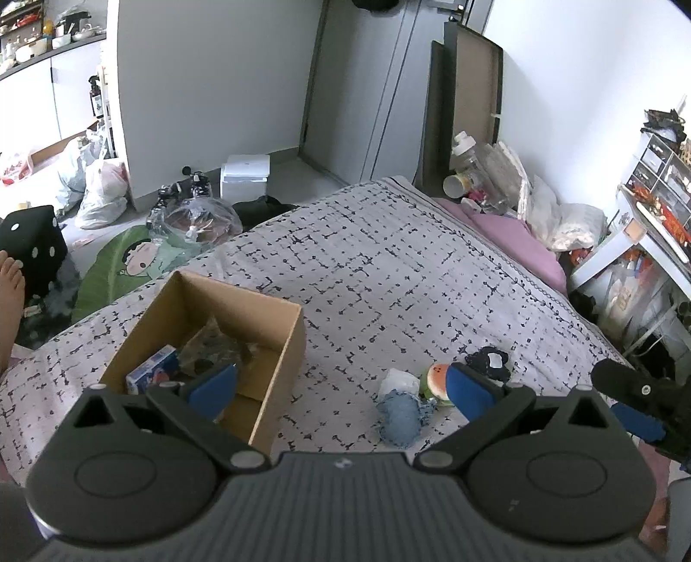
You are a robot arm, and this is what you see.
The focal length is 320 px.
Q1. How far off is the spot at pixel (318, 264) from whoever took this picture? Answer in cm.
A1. ~48.4 cm

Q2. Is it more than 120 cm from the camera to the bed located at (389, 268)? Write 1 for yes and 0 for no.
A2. 0

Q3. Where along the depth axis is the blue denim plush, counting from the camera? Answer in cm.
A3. ~31.2 cm

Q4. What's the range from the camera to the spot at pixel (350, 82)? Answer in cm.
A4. ~119.4 cm

